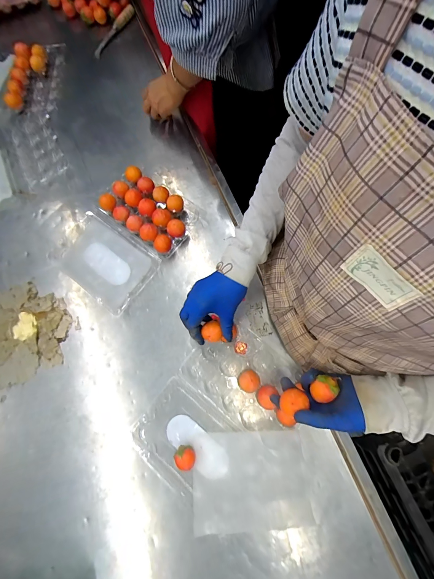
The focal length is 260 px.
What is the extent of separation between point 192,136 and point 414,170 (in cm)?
60.4

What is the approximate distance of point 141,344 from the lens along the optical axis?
1.836 ft

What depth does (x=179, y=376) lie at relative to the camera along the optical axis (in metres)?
0.52

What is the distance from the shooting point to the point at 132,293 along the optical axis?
560 mm

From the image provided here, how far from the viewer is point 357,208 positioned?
19.5cm

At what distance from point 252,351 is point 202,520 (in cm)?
28.8

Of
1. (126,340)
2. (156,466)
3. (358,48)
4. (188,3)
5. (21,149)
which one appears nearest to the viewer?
(358,48)

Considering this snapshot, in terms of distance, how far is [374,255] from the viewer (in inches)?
7.91

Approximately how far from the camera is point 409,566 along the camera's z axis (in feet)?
1.33

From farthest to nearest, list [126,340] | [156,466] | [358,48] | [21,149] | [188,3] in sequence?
[21,149] → [126,340] → [156,466] → [188,3] → [358,48]

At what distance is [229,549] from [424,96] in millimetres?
637

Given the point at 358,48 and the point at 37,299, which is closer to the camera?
the point at 358,48

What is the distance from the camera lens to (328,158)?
21.3 cm

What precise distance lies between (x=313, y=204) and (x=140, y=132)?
1.958ft

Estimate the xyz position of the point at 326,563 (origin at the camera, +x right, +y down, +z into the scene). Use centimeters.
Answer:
(18.1, 45.5, 43.9)

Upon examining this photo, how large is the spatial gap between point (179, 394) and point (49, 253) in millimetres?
424

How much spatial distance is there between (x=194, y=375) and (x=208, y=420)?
8.7 cm

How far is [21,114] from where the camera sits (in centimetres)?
65.8

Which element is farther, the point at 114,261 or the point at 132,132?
the point at 132,132

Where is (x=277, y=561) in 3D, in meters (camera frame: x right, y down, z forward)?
(0.101, 0.454, 0.442)

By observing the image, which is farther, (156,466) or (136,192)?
(136,192)

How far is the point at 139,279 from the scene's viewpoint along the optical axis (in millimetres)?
568

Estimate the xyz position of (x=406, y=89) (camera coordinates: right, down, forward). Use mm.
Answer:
(121, -128, 170)
